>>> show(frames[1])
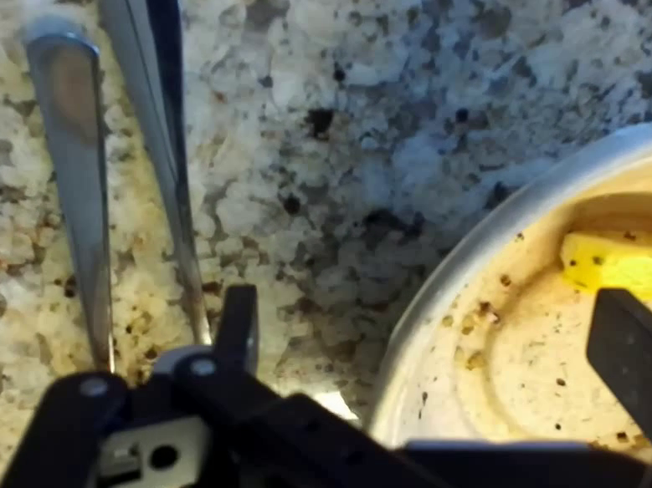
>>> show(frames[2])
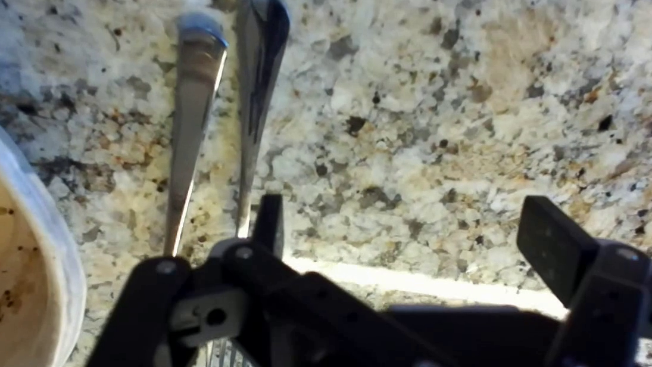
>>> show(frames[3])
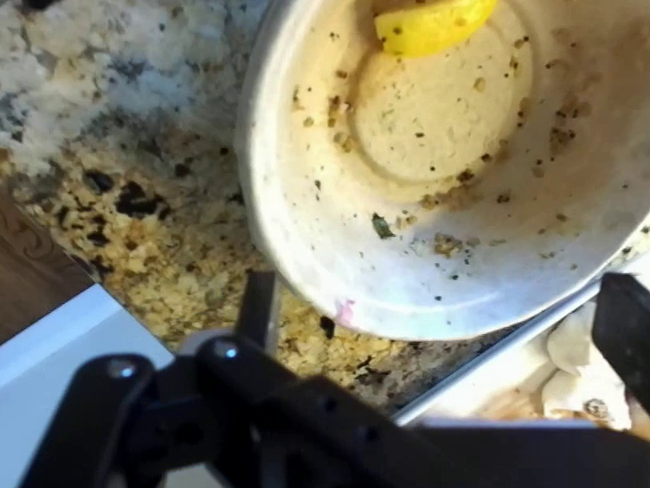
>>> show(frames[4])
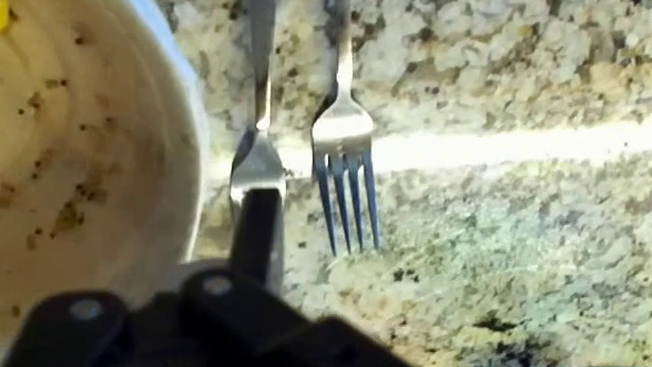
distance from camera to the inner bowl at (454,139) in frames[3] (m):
0.294
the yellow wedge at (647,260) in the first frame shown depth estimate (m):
0.196
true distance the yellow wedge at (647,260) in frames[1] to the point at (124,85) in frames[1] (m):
0.171
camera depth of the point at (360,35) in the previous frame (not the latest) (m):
0.256
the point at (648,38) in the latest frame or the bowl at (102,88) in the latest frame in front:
bowl at (102,88) in the latest frame
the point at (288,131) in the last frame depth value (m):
0.317
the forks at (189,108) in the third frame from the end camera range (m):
0.196
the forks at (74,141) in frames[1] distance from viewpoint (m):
0.187
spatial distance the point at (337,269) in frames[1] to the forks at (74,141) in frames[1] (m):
0.095
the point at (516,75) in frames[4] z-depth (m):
0.325
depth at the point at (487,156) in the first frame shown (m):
0.208
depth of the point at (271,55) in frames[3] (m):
0.194
